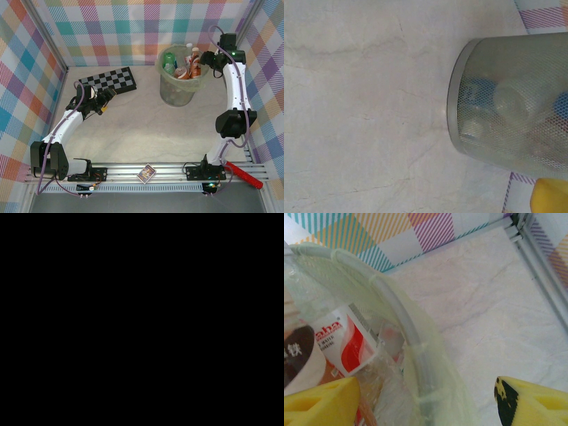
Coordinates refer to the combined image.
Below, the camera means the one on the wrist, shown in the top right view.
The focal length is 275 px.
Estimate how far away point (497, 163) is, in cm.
41.7
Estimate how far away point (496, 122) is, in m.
0.38
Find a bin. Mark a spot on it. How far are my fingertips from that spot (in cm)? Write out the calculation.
Where the fingertips would meet: at (393, 194), depth ≈ 9.3 cm
Bin: at (521, 103), depth ≈ 35.7 cm
Forward = object depth − fingertip depth = 35.7 − 9.3 = 26.4 cm
Right of the fingertips ≈ 17.0 cm
Down from the fingertips ≈ -1.8 cm
Straight-line distance = √(forward² + right² + down²) = √(26.4² + 17.0² + (-1.8)²) = 31.5 cm
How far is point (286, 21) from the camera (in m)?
0.22
